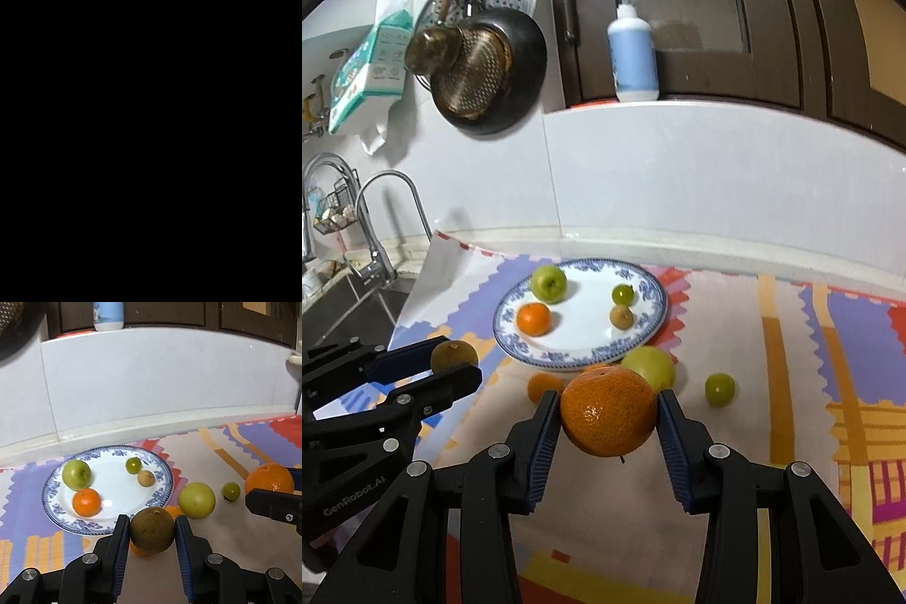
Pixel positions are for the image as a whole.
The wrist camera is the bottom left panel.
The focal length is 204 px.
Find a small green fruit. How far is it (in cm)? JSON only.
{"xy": [231, 491], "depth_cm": 29.1}
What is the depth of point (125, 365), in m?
0.353
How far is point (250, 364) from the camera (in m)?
0.425
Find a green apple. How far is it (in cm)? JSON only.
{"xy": [76, 474], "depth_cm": 30.4}
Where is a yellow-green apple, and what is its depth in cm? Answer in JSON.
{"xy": [196, 500], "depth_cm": 25.5}
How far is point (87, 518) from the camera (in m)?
0.272
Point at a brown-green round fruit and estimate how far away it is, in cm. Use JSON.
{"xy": [151, 529], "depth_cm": 10.8}
